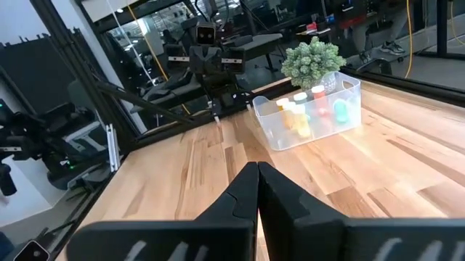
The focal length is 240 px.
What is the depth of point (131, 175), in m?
0.586
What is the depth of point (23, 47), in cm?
246.3
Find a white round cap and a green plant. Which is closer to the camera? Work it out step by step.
White round cap: pixel (301, 96), depth ≈ 49.5 cm
Green plant: pixel (314, 60), depth ≈ 56.6 cm
Depths: 49.5 < 56.6
Closer: white round cap
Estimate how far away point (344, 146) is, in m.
0.393
